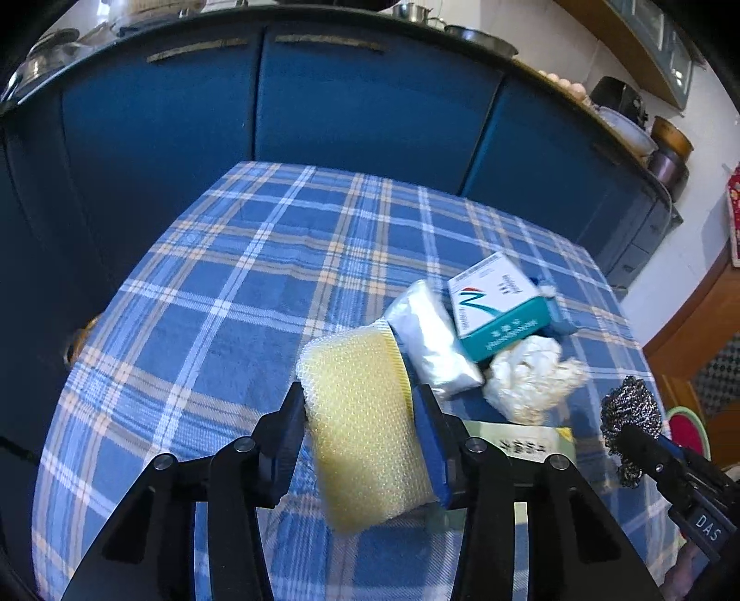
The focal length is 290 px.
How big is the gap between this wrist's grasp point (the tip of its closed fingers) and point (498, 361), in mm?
73

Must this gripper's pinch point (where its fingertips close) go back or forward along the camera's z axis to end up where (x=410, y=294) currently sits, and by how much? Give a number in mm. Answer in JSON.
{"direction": "forward", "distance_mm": 41}

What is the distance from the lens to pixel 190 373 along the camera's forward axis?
0.473ft

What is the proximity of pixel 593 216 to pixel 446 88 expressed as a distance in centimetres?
59.3

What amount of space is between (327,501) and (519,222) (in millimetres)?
414

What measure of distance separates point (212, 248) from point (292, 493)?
0.647 ft

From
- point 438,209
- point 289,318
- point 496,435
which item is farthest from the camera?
point 438,209

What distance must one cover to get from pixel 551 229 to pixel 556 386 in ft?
2.22

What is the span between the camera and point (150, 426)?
118mm

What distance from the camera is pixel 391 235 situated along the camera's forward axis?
0.27 metres

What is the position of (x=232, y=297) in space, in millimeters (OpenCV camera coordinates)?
(-92, -13, 185)

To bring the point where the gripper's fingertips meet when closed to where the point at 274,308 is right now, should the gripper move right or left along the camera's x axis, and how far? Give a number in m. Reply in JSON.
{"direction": "left", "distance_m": 0.059}

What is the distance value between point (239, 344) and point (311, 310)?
2.09 inches

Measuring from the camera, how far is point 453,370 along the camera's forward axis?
0.15 metres

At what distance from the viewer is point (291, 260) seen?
21.9cm

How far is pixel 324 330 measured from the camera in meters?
0.18

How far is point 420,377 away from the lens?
0.16 meters

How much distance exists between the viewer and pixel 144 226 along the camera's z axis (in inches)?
15.60

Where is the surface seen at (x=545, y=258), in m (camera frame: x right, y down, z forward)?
(0.234, -0.074, 0.307)

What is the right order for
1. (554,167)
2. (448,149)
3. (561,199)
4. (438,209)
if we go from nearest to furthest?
(438,209)
(448,149)
(554,167)
(561,199)

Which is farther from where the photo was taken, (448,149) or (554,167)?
(554,167)

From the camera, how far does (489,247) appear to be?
0.945 feet

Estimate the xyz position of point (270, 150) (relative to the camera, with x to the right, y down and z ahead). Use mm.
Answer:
(-145, -259, 375)

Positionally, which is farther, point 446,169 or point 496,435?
point 446,169

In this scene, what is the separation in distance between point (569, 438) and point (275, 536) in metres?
0.17

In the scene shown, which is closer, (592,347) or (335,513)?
(335,513)

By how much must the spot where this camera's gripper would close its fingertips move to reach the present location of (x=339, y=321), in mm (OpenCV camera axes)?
(-16, -31, 58)
